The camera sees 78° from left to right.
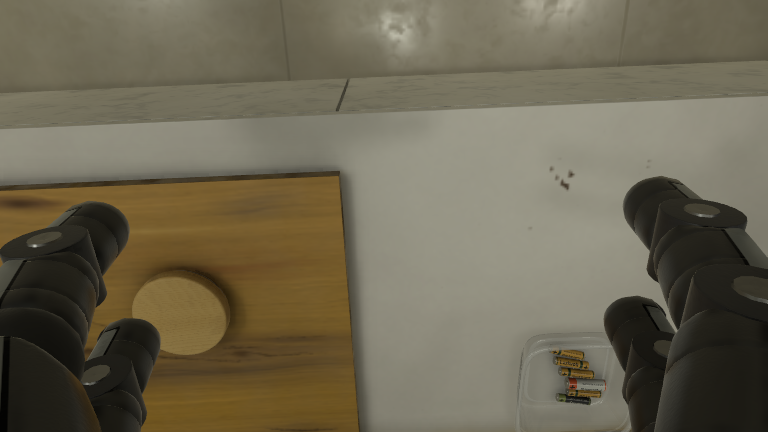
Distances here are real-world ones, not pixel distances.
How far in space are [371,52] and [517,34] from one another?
26.0 cm

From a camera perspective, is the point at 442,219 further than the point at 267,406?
No

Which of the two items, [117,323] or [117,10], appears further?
[117,10]

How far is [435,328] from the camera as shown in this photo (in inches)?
22.65

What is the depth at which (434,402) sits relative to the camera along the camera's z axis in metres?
0.620

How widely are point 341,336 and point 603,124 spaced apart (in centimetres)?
36.5

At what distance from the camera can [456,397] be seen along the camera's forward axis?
618mm

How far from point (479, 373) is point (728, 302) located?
57.0 cm

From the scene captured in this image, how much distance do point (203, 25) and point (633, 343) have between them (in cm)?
87.8

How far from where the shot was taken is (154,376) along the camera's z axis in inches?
22.46

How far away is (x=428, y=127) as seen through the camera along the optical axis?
48.0cm

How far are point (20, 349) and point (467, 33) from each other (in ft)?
2.852

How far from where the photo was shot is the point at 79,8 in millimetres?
811

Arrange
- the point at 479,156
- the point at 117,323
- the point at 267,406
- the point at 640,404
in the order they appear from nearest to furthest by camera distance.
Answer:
the point at 640,404
the point at 117,323
the point at 479,156
the point at 267,406

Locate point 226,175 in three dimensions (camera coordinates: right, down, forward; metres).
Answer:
(-0.164, -0.042, 0.495)

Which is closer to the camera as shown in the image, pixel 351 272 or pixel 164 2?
pixel 351 272

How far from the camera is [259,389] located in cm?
58.2

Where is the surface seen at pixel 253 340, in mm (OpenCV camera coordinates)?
(-152, 145, 554)

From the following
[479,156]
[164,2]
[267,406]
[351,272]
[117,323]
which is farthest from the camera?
[164,2]

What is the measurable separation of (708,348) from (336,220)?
0.445 meters

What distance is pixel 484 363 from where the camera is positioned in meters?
0.598

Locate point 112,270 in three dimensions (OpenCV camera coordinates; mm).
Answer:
(-293, 59, 514)

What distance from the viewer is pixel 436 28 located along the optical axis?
2.745ft
